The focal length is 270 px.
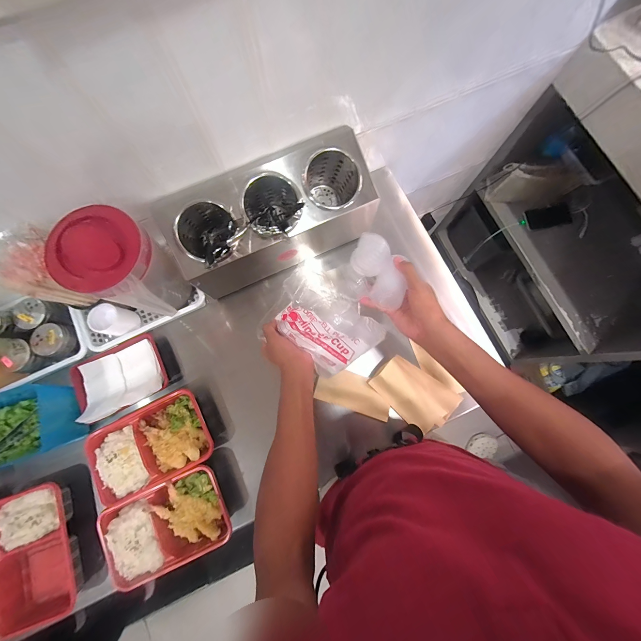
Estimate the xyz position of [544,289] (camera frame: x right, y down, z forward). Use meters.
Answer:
(0.774, -0.108, 0.935)

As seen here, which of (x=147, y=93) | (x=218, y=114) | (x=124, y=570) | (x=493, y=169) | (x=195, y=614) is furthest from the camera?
(x=195, y=614)

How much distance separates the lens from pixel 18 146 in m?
0.328

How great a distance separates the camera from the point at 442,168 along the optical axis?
0.782 m

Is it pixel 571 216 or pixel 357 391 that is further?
pixel 571 216

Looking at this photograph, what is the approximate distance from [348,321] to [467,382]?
19.0 cm

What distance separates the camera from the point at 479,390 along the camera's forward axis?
363mm

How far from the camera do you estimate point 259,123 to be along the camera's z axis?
0.439 metres

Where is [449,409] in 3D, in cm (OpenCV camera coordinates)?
(26.0, 18.1, 54.9)

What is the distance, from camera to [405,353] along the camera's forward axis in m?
0.583

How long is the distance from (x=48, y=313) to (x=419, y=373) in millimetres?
746

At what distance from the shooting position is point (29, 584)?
1.673 ft

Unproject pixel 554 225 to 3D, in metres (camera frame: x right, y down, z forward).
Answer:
(0.848, -0.345, 0.985)

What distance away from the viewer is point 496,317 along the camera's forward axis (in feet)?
4.125

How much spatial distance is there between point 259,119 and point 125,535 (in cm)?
75.4

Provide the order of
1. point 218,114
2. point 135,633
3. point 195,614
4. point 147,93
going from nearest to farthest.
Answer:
point 147,93 → point 218,114 → point 135,633 → point 195,614

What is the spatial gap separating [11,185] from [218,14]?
13.70 inches

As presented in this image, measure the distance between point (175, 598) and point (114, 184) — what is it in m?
1.702

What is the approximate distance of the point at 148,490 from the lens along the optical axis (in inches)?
19.69

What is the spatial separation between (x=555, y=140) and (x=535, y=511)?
114.9 cm

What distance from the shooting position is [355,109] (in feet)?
1.748

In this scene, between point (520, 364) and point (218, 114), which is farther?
point (520, 364)

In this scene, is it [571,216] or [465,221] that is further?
[465,221]
